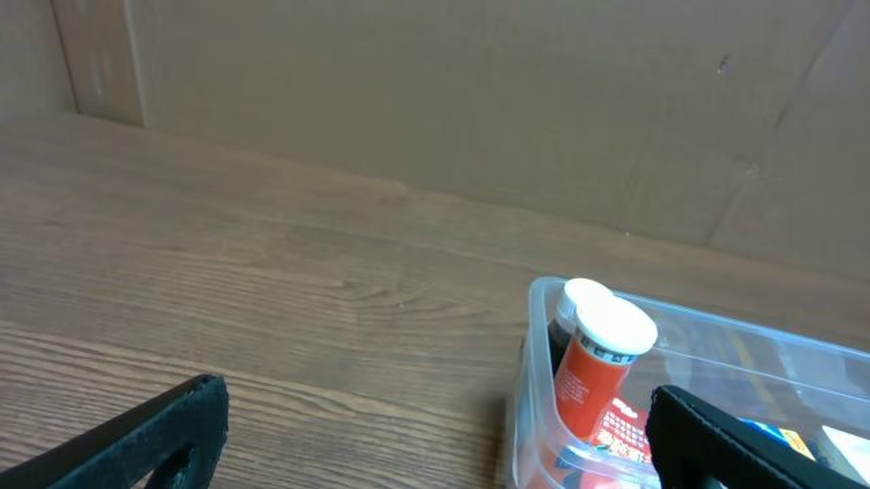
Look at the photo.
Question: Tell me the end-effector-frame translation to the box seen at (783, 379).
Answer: 229 mm right, 134 mm down, 150 mm forward

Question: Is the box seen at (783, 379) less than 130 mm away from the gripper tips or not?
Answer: nope

